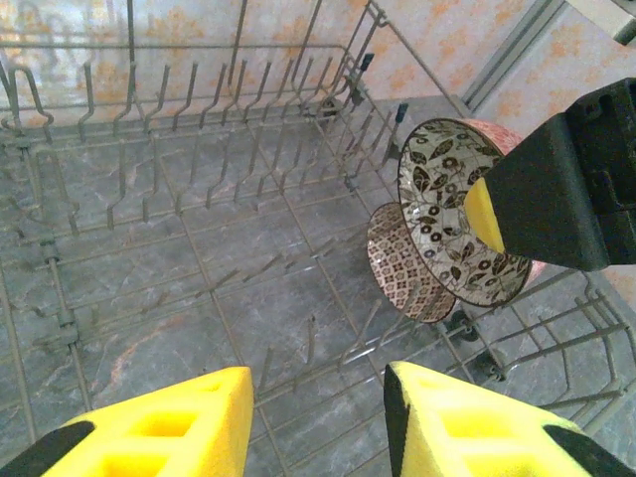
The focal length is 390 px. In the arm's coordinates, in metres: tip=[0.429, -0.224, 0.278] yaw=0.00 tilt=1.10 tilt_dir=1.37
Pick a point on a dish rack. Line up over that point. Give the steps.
Dish rack: pixel (199, 149)
Going straight down, the gripper lands at: (197, 471)
Error right in the picture ≈ -0.053 m
Error up in the picture ≈ 0.324 m
Picture right, in the arm's axes = (cos(yaw), sin(yaw)) = (cos(0.00), sin(0.00)) = (1.000, 0.000)
Picture up, in the arm's axes = (-sin(yaw), cos(yaw)) = (0.000, 1.000)
Move = error right * picture right + error up * picture up = -0.053 * (1.000, 0.000) + 0.324 * (0.000, 1.000) = (-0.053, 0.324) m
New position = tip + move = (0.429, -0.224) + (-0.053, 0.324) = (0.376, 0.100) m
Length of the move = sqrt((-0.053)^2 + 0.324^2) = 0.328 m
Already lined up (within 0.02 m)? 0.328 >= 0.02, so no
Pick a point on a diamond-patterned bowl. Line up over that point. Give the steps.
Diamond-patterned bowl: pixel (402, 283)
Going straight down, the gripper lands at: (197, 471)
Error right in the picture ≈ 0.170 m
Error up in the picture ≈ 0.166 m
Picture right, in the arm's axes = (cos(yaw), sin(yaw)) = (cos(0.00), sin(0.00)) = (1.000, 0.000)
Picture up, in the arm's axes = (-sin(yaw), cos(yaw)) = (0.000, 1.000)
Move = error right * picture right + error up * picture up = 0.170 * (1.000, 0.000) + 0.166 * (0.000, 1.000) = (0.170, 0.166) m
New position = tip + move = (0.429, -0.224) + (0.170, 0.166) = (0.599, -0.058) m
Length of the move = sqrt(0.170^2 + 0.166^2) = 0.238 m
Already lined up (within 0.02 m)? 0.238 >= 0.02, so no
